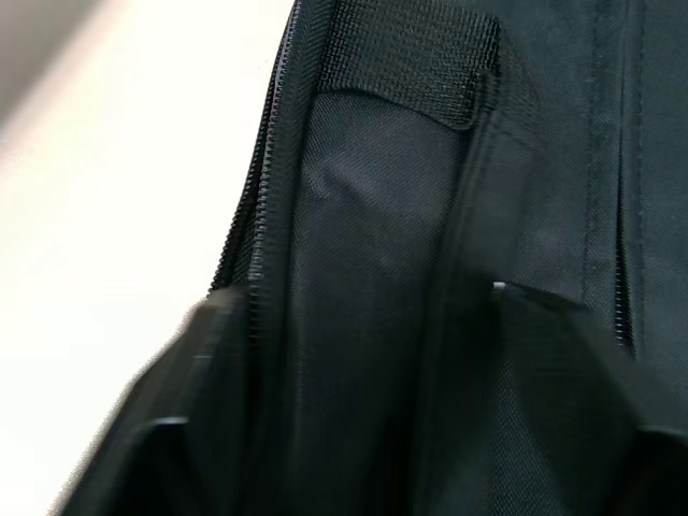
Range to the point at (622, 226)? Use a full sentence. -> In this image, the depth of the point at (622, 226) is roughly 10.5cm.
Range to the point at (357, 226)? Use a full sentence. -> In this image, the depth of the point at (357, 226) is roughly 9.3cm.
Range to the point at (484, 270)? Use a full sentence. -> In this image, the depth of the point at (484, 270) is roughly 9.6cm.
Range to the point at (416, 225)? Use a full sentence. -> In this image, the depth of the point at (416, 225) is roughly 9.6cm.
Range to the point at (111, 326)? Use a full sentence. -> In this image, the depth of the point at (111, 326) is roughly 9.9cm.
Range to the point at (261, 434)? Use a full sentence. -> In this image, the depth of the point at (261, 434) is roughly 8.1cm.
